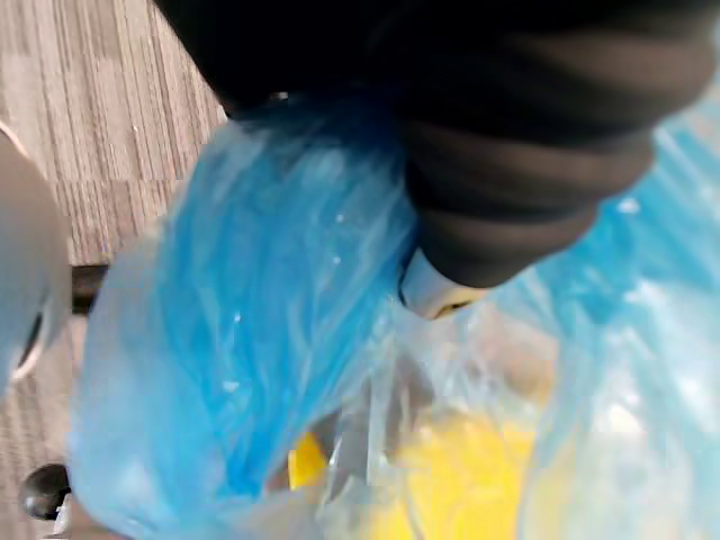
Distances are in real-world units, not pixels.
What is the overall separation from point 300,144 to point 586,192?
0.062m

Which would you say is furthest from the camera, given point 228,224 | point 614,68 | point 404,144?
point 228,224

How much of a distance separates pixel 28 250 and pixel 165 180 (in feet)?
1.569

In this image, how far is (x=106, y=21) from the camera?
0.534 meters

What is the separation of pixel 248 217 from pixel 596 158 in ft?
0.269

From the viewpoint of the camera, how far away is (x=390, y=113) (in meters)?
0.079

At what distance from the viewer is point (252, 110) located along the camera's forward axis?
9.5 cm

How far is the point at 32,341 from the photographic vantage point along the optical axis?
159 millimetres

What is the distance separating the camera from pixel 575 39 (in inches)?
1.96

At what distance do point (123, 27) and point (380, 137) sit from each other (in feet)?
2.352

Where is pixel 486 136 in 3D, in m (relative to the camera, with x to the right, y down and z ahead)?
(0.022, -0.027, 0.064)

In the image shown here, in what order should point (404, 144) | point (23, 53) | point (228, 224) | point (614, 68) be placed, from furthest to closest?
point (23, 53), point (228, 224), point (404, 144), point (614, 68)

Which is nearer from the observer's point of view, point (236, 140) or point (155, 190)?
point (236, 140)

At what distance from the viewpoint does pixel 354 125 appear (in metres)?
0.083

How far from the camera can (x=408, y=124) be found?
0.076 metres

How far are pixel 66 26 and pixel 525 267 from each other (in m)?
0.765

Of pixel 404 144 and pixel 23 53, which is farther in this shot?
pixel 23 53

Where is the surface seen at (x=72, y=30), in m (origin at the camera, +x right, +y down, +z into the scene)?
(-0.459, -0.381, 0.516)

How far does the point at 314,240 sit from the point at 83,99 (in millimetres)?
658

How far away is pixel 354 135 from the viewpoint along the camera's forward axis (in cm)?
8.0

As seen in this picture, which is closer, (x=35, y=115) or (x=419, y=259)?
(x=419, y=259)

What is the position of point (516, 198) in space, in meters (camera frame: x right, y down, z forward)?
(0.028, -0.015, 0.065)

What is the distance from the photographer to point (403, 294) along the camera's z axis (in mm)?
114
